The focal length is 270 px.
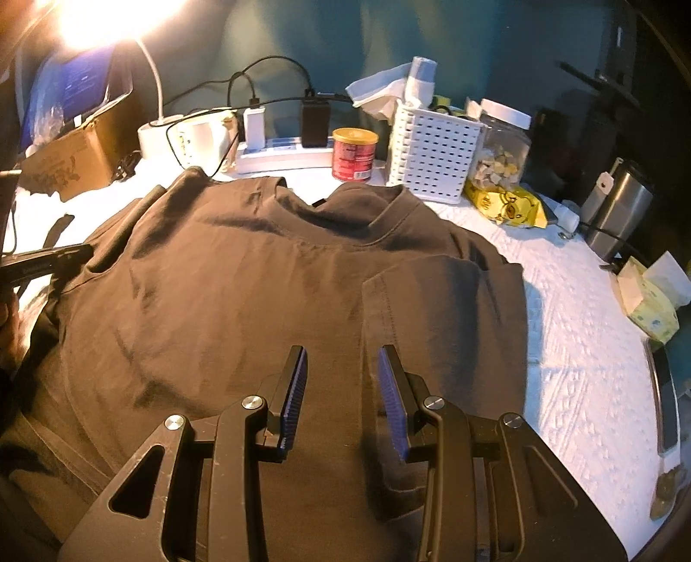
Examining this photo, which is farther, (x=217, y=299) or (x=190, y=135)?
(x=190, y=135)

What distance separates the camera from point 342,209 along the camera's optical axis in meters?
0.229

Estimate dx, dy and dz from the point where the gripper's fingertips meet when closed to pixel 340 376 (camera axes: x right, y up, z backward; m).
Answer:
(-0.002, -0.021, -0.027)

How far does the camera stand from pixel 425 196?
304 mm

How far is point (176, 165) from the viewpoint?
34.1 centimetres

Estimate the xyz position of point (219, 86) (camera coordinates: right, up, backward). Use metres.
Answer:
(-0.196, 0.314, -0.309)

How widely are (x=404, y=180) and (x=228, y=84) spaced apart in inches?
12.41

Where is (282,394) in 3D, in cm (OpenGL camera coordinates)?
(-2.0, -3.7, -8.1)

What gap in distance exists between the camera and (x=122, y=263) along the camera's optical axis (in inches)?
7.62

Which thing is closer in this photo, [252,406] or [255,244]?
[252,406]

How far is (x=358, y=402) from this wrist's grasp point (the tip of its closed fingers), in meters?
0.039

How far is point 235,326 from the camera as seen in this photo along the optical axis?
172 mm

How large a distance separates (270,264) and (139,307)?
0.116 meters

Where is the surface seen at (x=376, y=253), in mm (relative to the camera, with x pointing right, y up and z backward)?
(30, 24, -224)

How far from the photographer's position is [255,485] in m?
0.047

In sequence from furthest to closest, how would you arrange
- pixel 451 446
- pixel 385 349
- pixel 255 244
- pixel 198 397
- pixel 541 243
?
pixel 541 243, pixel 255 244, pixel 198 397, pixel 385 349, pixel 451 446

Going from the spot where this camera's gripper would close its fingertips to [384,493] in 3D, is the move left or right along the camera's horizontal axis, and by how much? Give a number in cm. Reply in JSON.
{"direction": "right", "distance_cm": 2.1}

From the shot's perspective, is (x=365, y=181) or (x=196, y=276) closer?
(x=196, y=276)

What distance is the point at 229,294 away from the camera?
7.46 inches

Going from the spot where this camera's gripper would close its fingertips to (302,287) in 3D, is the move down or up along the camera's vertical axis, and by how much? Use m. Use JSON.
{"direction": "up", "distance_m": 0.033}

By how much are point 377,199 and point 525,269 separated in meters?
0.177

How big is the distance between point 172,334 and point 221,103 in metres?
0.383

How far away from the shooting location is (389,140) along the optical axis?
31.1cm

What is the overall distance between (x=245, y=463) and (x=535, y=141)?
69.0 centimetres

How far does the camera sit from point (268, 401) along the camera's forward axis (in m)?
0.078

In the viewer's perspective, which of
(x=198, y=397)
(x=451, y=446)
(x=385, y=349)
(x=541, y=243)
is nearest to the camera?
(x=451, y=446)

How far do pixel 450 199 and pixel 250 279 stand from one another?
25.2cm
